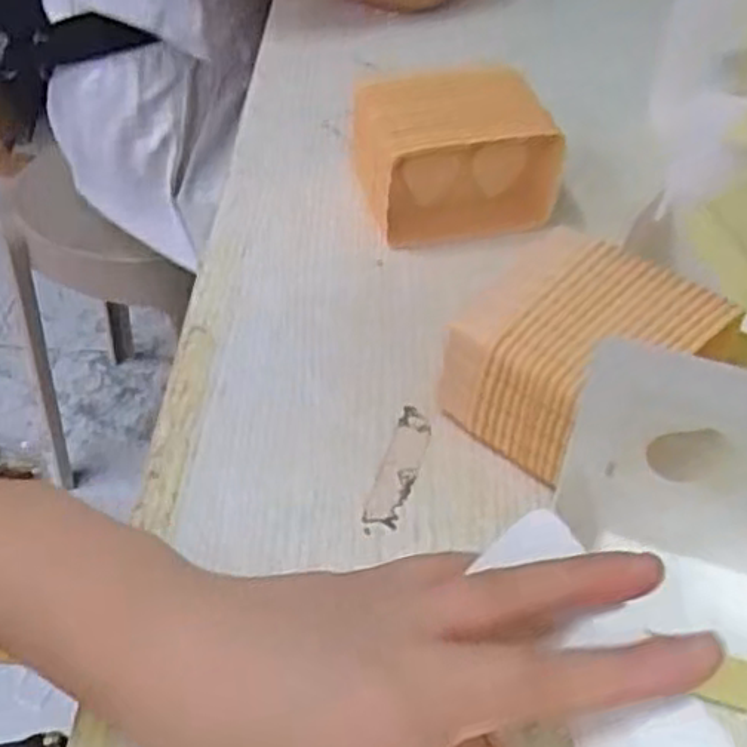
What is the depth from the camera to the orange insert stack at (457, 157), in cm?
52.8
